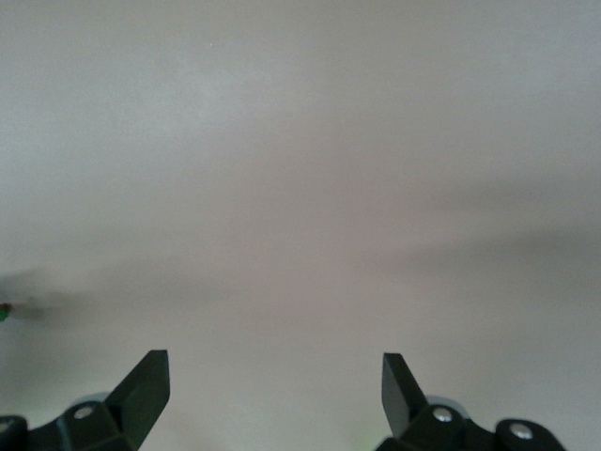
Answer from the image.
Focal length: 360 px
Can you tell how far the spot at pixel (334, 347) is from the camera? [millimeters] Roughly 569 millimeters.
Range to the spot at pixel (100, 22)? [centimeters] That's 47.4 centimeters.
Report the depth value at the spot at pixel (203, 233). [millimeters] 541 millimeters, roughly.
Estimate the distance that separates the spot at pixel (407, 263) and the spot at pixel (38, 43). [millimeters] Somewhere around 593 millimeters.
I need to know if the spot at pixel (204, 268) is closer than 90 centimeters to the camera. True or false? True.
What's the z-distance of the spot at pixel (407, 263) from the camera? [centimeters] It's roughly 51.7 centimeters from the lens.
